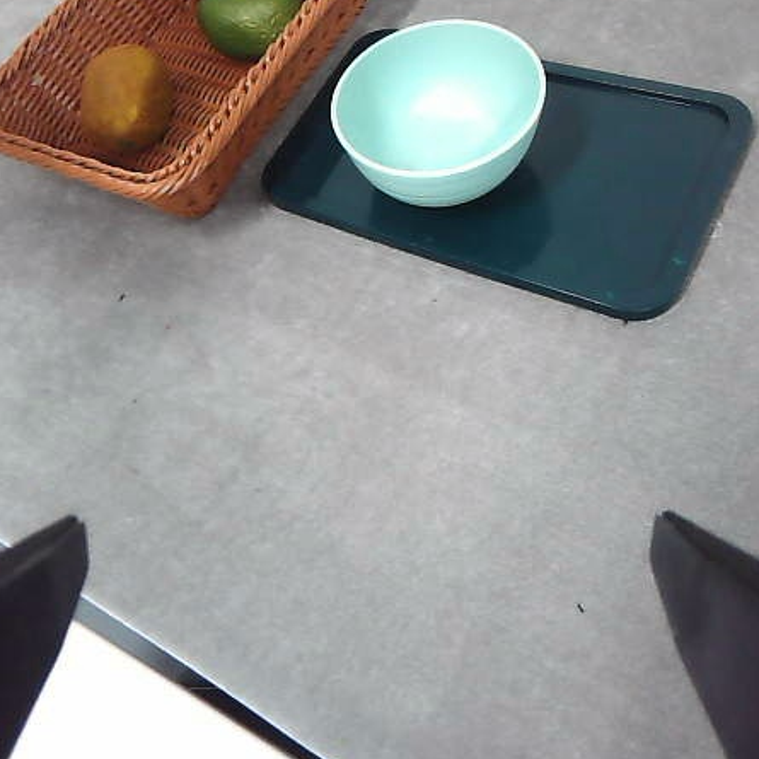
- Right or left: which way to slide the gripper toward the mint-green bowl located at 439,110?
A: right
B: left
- A
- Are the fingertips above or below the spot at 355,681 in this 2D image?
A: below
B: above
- B
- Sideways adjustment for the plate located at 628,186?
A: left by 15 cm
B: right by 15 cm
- B
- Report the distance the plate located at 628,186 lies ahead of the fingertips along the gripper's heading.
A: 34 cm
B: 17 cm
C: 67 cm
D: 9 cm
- A
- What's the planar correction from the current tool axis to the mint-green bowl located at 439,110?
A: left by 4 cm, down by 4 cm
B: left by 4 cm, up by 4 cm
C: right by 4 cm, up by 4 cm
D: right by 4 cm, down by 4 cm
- C
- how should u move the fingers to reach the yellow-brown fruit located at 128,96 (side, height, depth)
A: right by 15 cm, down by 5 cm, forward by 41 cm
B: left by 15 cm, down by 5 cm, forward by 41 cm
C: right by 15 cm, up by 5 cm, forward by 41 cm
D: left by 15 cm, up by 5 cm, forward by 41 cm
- D
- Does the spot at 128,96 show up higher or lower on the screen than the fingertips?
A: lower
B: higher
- B
